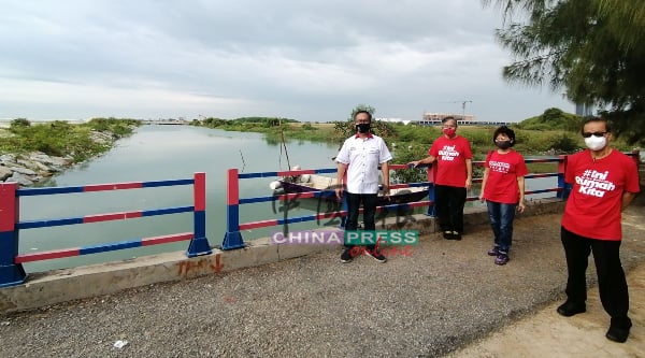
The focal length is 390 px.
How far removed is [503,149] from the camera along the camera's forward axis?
12.9 ft

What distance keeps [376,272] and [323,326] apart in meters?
1.08

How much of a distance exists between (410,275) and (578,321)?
4.32 feet

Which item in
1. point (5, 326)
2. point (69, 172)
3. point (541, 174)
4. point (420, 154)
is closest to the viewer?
point (5, 326)

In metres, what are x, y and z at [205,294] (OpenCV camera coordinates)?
(-0.96, 0.94, 3.18)

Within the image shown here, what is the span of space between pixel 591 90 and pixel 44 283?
8827 mm

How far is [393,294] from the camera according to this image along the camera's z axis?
323 centimetres

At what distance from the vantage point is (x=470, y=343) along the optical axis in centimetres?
259

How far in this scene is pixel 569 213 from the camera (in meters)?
2.81

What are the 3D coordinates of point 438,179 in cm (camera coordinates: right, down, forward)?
(134, 0, 451)

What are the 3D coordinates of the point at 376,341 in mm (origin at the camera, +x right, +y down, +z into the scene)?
(358, 1070, 2557)

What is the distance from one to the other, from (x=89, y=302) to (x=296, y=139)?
52.1m

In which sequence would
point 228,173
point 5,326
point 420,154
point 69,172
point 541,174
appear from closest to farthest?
point 5,326 < point 228,173 < point 541,174 < point 420,154 < point 69,172

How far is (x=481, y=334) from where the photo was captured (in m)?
2.68

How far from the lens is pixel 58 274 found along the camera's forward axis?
306 centimetres

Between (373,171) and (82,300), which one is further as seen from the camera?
(373,171)

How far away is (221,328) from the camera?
267cm

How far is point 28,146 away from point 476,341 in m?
26.8

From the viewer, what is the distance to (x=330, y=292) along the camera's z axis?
3.24m

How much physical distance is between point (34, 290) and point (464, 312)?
3.24 metres

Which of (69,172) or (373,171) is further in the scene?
(69,172)

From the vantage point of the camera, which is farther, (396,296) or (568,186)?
(568,186)

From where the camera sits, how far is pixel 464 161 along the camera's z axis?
4.35m
